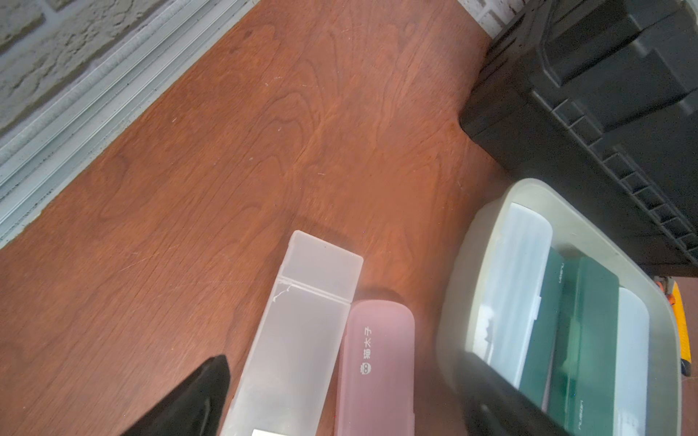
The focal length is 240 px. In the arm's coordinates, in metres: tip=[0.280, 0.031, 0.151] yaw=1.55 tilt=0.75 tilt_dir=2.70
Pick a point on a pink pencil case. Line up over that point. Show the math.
Pink pencil case: at (376, 353)
Where the gripper would land: (293, 318)
Offset right in the picture ≈ 0.083 m
Offset up in the picture ≈ -0.035 m
Picture right, in the arm's axes = (cos(yaw), sin(yaw)) = (cos(1.55), sin(1.55)) = (0.021, 1.000)
Picture up, in the arm's axes = (-sin(yaw), cos(yaw)) = (-1.000, 0.021)
Move = offset right × picture right + offset up × picture up = 0.083 × (0.021, 1.000) + (-0.035) × (-1.000, 0.021) = (0.037, 0.082) m
Target = tip + move = (0.280, 0.031) + (0.037, 0.082) = (0.317, 0.113) m
Length of the move = √(0.037² + 0.082²) = 0.090 m
Lined up before the move (within 0.02 m)? 0.090 ≥ 0.02, so no
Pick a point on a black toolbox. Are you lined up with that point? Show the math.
Black toolbox: at (580, 109)
Where the gripper would land: (293, 318)
Offset right in the picture ≈ 0.264 m
Offset up in the picture ≈ 0.185 m
Picture right, in the arm's axes = (cos(yaw), sin(yaw)) = (cos(1.55), sin(1.55)) = (0.021, 1.000)
Picture up, in the arm's axes = (-sin(yaw), cos(yaw)) = (-1.000, 0.021)
Move = offset right × picture right + offset up × picture up = 0.264 × (0.021, 1.000) + 0.185 × (-1.000, 0.021) = (-0.179, 0.268) m
Target = tip + move = (0.280, 0.031) + (-0.179, 0.268) = (0.101, 0.299) m
Length of the move = √((-0.179)² + 0.268²) = 0.322 m
Lined up (within 0.02 m)? 0.322 ≥ 0.02, so no
